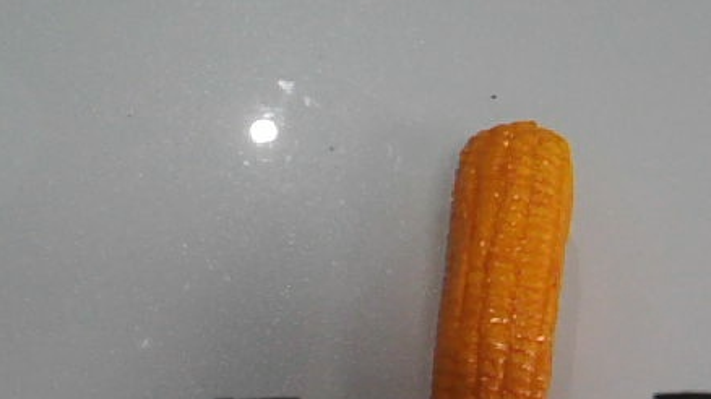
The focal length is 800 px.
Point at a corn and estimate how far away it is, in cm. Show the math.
Position in the image: (513, 187)
Edges: (441, 309), (554, 323)
Size in pixels = √((554 − 441)² + (323 − 309)²) = 114 px
Physical size ≈ 3.7 cm
Distance = focal length × physical size ÷ size in pixels = 800 × 3.7 ÷ 114 = 26.0 cm
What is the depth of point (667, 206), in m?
0.324
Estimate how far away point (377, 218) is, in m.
0.310
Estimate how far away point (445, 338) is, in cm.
26.0
